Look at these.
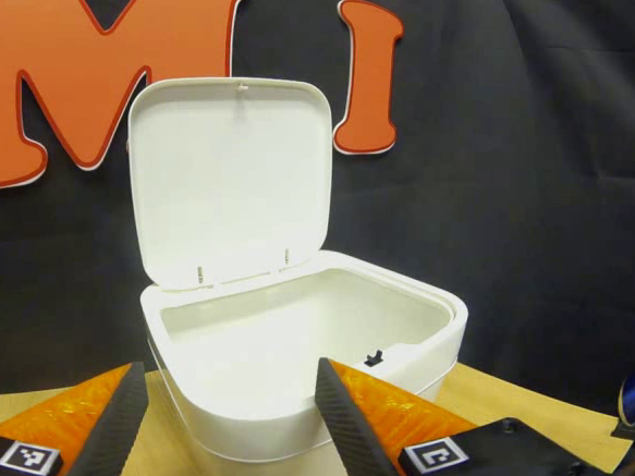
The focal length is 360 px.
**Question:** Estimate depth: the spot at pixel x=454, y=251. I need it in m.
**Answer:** 0.670 metres

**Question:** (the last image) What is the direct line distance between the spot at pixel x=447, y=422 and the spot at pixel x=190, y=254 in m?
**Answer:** 0.239 metres

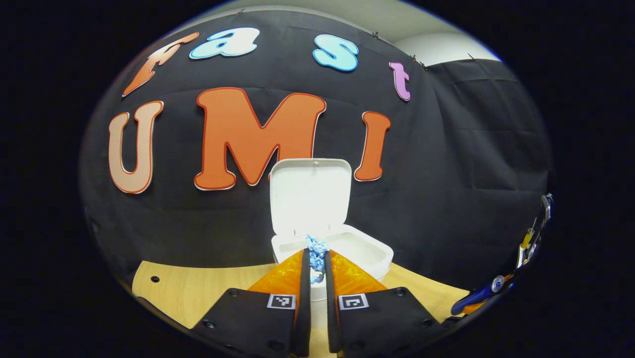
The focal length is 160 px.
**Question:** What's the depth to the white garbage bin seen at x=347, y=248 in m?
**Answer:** 0.365 metres

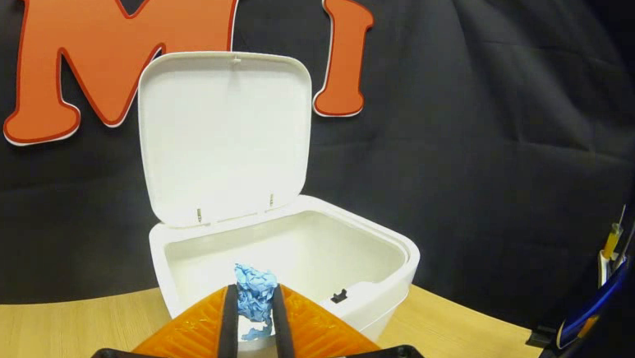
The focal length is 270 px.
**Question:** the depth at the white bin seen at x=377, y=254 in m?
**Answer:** 0.245 metres

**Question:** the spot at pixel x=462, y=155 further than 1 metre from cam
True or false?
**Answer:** false

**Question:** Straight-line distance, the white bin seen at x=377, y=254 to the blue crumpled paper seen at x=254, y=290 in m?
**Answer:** 0.143 metres

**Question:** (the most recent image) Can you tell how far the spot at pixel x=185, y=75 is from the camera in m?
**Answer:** 0.192 metres

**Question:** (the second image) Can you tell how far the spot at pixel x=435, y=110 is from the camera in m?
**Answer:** 0.580 metres

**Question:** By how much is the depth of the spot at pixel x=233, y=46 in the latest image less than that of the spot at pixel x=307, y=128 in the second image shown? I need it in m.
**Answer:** 0.096 metres

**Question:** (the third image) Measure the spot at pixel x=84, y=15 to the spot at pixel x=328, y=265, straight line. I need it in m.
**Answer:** 0.476 metres

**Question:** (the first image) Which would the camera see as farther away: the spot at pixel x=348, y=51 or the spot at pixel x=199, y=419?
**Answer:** the spot at pixel x=348, y=51

